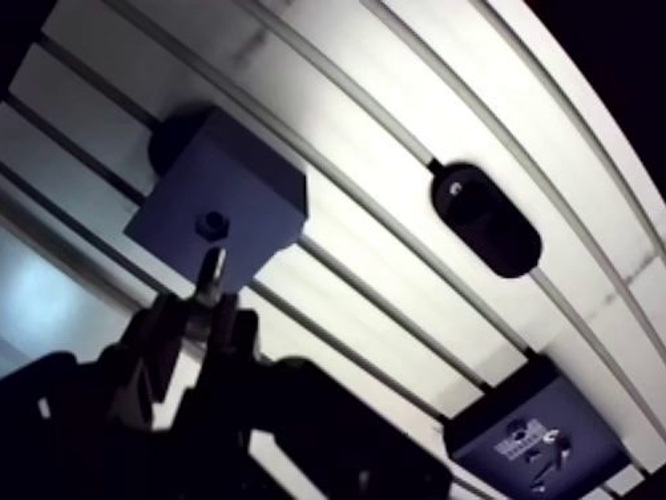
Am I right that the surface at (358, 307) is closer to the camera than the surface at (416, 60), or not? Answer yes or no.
no
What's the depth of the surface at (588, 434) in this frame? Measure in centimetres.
around 46.5 cm
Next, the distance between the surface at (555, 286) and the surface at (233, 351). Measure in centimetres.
around 32.6 cm
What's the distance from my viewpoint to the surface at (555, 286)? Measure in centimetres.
around 38.5 cm
